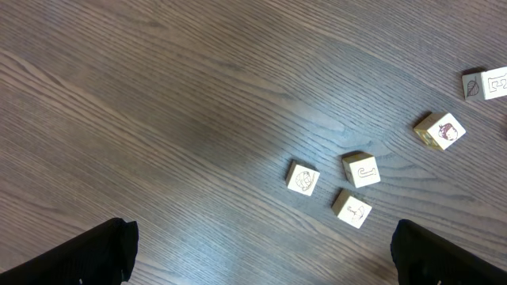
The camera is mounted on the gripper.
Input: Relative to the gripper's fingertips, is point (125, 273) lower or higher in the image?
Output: Lower.
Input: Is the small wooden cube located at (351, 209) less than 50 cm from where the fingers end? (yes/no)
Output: Yes.
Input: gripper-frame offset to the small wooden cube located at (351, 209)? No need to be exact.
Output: Right: 0.11 m / down: 0.13 m / forward: 0.16 m.
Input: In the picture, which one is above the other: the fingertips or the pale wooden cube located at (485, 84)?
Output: The pale wooden cube located at (485, 84).
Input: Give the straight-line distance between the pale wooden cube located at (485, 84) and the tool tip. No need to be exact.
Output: ~0.32 m.
